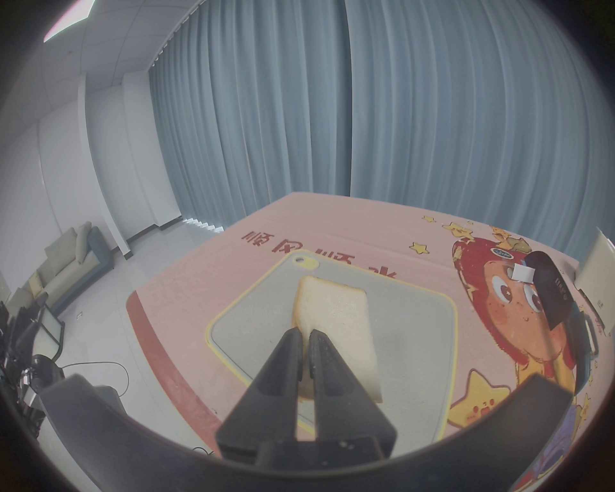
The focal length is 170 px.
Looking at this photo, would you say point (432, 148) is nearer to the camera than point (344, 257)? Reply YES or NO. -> NO
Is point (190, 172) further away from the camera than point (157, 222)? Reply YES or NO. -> NO
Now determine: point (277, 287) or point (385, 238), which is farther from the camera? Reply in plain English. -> That's point (385, 238).
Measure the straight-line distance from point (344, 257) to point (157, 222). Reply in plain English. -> I'd say 350.6 centimeters.
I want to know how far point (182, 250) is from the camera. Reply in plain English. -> Maybe 181.3 centimeters.
